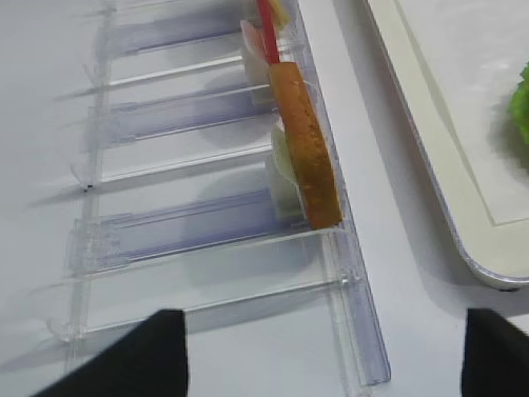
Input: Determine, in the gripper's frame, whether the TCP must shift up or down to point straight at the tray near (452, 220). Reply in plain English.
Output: In the gripper frame, pointing straight at the tray near (452, 220) requires the gripper to move down.
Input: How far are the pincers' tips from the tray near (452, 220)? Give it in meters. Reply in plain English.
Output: The straight-line distance between the gripper tips and the tray near (452, 220) is 0.223 m.
